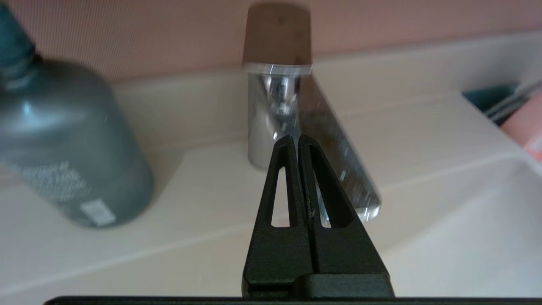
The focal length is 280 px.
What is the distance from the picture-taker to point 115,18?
0.216m

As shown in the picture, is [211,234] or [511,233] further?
[511,233]

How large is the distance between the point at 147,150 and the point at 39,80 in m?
0.150

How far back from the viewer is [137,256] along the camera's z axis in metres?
0.253

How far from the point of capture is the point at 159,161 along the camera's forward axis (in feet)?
1.014

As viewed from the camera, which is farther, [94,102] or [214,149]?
[214,149]

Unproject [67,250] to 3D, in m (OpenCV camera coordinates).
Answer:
(-0.187, 0.088, 0.252)

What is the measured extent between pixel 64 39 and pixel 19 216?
0.184m

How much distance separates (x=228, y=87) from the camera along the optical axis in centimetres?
27.9

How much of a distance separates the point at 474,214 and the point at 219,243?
317mm

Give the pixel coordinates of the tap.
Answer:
[277,98]

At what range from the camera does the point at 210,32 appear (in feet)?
0.809

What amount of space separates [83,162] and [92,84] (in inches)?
2.09

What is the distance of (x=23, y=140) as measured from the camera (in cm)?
15.7

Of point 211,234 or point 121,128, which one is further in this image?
point 211,234

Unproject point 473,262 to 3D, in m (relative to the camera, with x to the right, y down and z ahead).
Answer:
(0.247, 0.129, 0.326)

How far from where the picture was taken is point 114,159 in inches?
7.87

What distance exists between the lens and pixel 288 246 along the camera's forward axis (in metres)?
0.075
